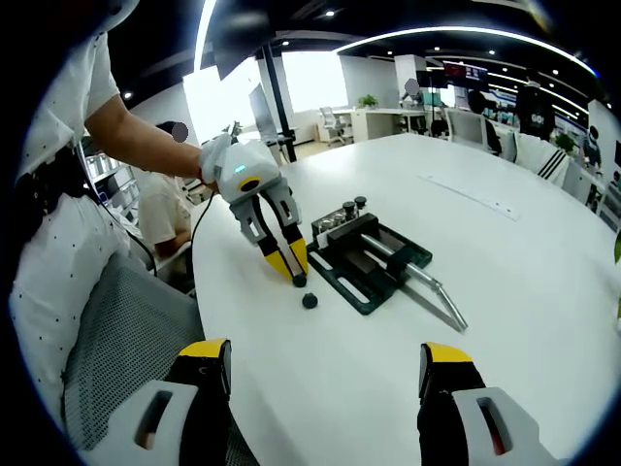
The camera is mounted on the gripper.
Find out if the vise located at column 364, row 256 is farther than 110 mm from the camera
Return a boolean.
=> true
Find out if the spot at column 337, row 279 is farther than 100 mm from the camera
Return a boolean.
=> true
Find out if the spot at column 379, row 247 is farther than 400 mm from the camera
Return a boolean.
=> false
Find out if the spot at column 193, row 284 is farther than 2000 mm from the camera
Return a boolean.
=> false
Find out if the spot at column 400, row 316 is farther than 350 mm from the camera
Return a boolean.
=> false
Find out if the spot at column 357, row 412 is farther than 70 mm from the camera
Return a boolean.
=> true
